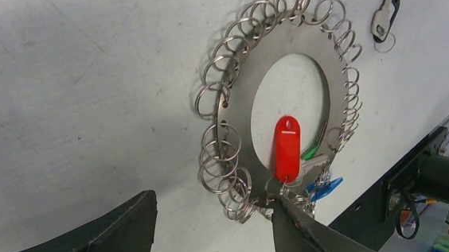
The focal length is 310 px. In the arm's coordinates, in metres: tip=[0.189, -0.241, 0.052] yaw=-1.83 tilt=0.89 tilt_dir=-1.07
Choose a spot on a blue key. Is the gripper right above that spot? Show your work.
Blue key: pixel (326, 187)
Where the gripper would land: (170, 178)
Error right in the picture ≈ 0.145 m
Error up in the picture ≈ -0.040 m
Picture right, in the arm's axes = (cos(yaw), sin(yaw)) = (cos(-1.83), sin(-1.83)) = (-0.256, -0.967)
Picture up, in the arm's axes = (-sin(yaw), cos(yaw)) = (0.967, -0.256)
Move = error right * picture right + error up * picture up = 0.145 * (-0.256, -0.967) + (-0.040) * (0.967, -0.256) = (-0.076, -0.130) m
Target = tip + move = (0.189, -0.241) + (-0.076, -0.130) = (0.113, -0.371) m
Distance to move = sqrt((-0.076)^2 + (-0.130)^2) = 0.151 m
Lined up (within 0.02 m)? 0.151 >= 0.02, so no
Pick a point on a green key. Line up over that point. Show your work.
Green key: pixel (310, 153)
Where the gripper would land: (170, 178)
Error right in the picture ≈ 0.128 m
Error up in the picture ≈ -0.008 m (measured parallel to the ground, though from here the point appears above the landing spot)
Picture right, in the arm's axes = (cos(yaw), sin(yaw)) = (cos(-1.83), sin(-1.83)) = (-0.256, -0.967)
Picture up, in the arm's axes = (-sin(yaw), cos(yaw)) = (0.967, -0.256)
Move = error right * picture right + error up * picture up = 0.128 * (-0.256, -0.967) + (-0.008) * (0.967, -0.256) = (-0.041, -0.122) m
Target = tip + move = (0.189, -0.241) + (-0.041, -0.122) = (0.148, -0.363) m
Distance to move = sqrt((-0.041)^2 + (-0.122)^2) = 0.129 m
Lined up to begin with (within 0.02 m)? 0.129 >= 0.02, so no
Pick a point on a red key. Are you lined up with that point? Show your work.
Red key: pixel (287, 148)
Where the gripper would land: (170, 178)
Error right in the picture ≈ 0.092 m
Error up in the picture ≈ 0.004 m
Picture right, in the arm's axes = (cos(yaw), sin(yaw)) = (cos(-1.83), sin(-1.83)) = (-0.256, -0.967)
Picture up, in the arm's axes = (-sin(yaw), cos(yaw)) = (0.967, -0.256)
Move = error right * picture right + error up * picture up = 0.092 * (-0.256, -0.967) + 0.004 * (0.967, -0.256) = (-0.020, -0.090) m
Target = tip + move = (0.189, -0.241) + (-0.020, -0.090) = (0.169, -0.331) m
Distance to move = sqrt((-0.020)^2 + (-0.090)^2) = 0.092 m
Lined up (within 0.02 m)? 0.092 >= 0.02, so no
